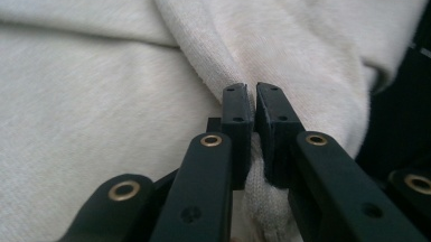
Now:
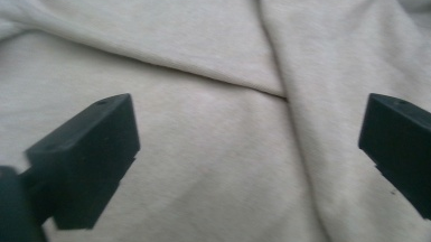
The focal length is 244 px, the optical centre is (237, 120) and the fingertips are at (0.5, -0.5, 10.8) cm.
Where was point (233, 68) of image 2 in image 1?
[110, 20]
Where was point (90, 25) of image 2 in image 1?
out of view
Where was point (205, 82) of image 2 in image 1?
[80, 39]
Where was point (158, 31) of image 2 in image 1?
out of view
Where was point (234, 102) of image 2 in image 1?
[115, 58]
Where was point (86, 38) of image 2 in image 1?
out of view
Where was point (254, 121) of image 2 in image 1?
[138, 76]
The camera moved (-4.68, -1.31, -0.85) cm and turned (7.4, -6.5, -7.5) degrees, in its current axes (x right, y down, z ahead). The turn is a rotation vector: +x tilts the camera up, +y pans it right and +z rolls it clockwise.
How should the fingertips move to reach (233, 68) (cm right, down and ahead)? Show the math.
Same point in image 1: (110, 20)
Lens distortion: small
Corrected for the turn = (110, 20) rotated by (-7.4, 6.5, 7.5) degrees = (159, 46)
Disparity in x = 159 - 233 = -74 px
Pixels from centre = 159 - 237 = -78 px
Depth = (focal length * move right - pixels from centre * move ahead) / disparity = (244 * (-4.68) - (-78) * (-0.85)) / (-74) = (-1141.92 - 66.3) / (-74) = -1208.22 / (-74) = 16.3 cm
Right of the camera = (x - centre x) * depth / focal length = (233 - 237) * 16.3 / 244 = -0.3 cm
Down from the camera = (y - centre y) * depth / focal length = (68 - 120) * 16.3 / 244 = -3.5 cm
Offset = (right, down, depth) - fingertips = (-0.3, -3.5, 16.3) - (0.5, -0.5, 10.8) = (-0.8, -3.0, 5.5) cm
Between the fingers? no
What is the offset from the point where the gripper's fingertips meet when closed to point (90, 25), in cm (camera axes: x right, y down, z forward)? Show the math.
Same point in image 1: out of view, so can't triangulate
Depth by eye ~ 16.5 cm
Right of the camera ~ -10.1 cm
Down from the camera ~ -6.5 cm
Offset = (right, down, depth) - fingertips = (-10.1, -6.5, 16.5) - (0.5, -0.5, 10.8) = (-10.6, -6.0, 5.7) cm
Between the fingers? no
